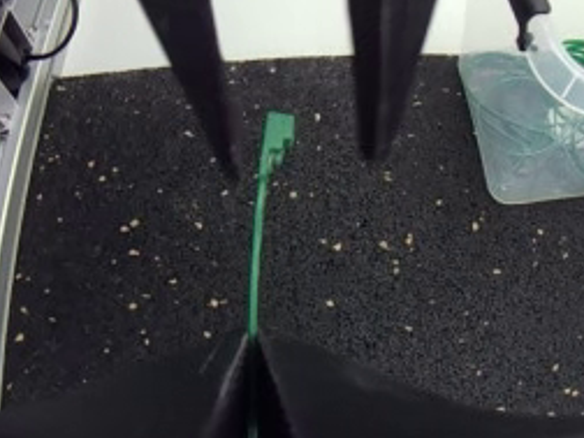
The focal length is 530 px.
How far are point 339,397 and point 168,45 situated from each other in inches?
2.27

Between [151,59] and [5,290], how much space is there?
23.2 centimetres

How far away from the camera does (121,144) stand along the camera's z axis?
398mm

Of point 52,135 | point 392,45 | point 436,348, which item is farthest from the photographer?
point 52,135

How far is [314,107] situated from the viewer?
1.325 ft

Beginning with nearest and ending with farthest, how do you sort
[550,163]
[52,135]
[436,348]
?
[436,348] < [550,163] < [52,135]

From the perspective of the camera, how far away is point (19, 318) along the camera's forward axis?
345mm

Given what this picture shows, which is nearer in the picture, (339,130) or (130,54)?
(339,130)

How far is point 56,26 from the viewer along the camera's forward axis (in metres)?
0.438

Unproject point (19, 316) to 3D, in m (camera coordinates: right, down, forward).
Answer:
(-0.198, 0.073, 0.346)

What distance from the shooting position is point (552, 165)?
35.7 centimetres

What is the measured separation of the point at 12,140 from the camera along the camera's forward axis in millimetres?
377

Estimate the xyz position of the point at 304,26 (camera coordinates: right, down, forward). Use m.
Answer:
(0.013, -0.170, 0.445)

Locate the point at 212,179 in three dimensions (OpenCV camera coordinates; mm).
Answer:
(-58, -29, 383)

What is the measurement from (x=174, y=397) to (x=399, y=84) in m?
0.062

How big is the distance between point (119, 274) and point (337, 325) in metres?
0.155

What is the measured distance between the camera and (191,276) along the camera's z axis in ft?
1.164

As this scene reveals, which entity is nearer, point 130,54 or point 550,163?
point 550,163

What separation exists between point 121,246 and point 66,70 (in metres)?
0.190

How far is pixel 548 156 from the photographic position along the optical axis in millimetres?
358

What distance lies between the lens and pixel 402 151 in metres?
0.386

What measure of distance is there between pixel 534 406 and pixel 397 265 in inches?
5.43

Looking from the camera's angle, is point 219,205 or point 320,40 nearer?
point 219,205
